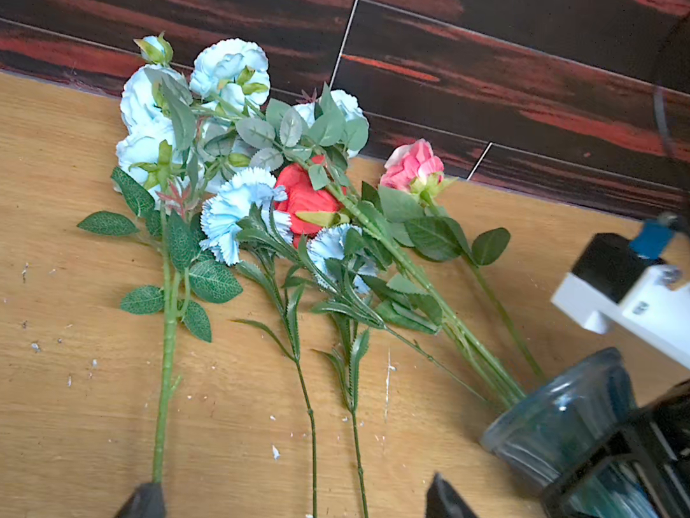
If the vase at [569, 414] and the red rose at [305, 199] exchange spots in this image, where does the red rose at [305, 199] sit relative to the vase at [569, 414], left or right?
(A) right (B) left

A

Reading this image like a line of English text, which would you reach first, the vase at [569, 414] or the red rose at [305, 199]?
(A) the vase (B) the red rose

B

